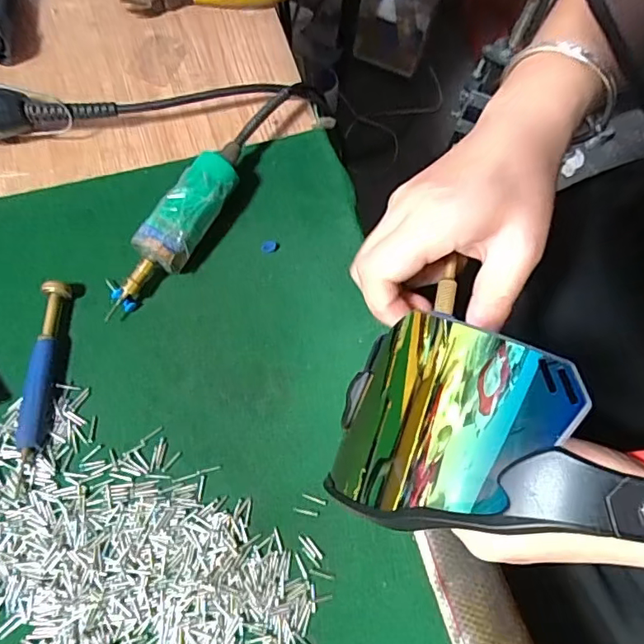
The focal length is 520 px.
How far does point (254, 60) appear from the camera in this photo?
0.346m

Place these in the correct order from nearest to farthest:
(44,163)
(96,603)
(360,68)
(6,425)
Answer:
(96,603)
(6,425)
(44,163)
(360,68)

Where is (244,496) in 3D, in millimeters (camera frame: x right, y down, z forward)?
(-38, 85, 245)

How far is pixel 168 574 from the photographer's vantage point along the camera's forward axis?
0.748 ft

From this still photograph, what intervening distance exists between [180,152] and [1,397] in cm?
17.4

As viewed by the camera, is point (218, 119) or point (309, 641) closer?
point (309, 641)

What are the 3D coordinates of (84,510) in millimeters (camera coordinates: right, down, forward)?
(-113, 90, 236)

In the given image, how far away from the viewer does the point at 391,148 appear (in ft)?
4.317

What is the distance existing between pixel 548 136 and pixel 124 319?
0.227 metres

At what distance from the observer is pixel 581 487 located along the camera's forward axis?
0.101m

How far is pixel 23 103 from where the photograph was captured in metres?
0.294

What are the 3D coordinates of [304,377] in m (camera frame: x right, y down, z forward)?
(-0.010, 0.029, 0.270)

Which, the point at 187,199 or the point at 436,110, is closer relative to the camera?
the point at 187,199

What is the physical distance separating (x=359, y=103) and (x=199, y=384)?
3.813ft

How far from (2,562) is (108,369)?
10.0 cm

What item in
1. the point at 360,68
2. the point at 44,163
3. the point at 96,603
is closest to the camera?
the point at 96,603

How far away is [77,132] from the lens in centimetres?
31.6

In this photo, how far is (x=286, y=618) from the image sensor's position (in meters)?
0.226

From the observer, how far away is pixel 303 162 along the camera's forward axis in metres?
0.316

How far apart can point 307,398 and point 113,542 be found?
0.115 metres

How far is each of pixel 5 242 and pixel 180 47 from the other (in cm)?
17.2

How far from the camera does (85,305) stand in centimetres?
27.6

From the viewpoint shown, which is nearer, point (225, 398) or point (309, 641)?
point (309, 641)
